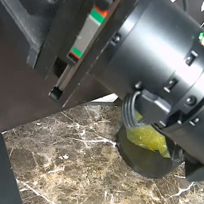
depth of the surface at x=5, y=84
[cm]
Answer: approx. 27.5 cm
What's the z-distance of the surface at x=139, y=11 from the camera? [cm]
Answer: approx. 11.5 cm
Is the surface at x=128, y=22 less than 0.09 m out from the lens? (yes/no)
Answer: no
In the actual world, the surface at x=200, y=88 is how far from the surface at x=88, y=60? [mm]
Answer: approx. 56 mm
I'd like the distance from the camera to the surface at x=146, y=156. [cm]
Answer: approx. 67.8 cm
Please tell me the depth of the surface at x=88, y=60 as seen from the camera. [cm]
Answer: approx. 12.2 cm
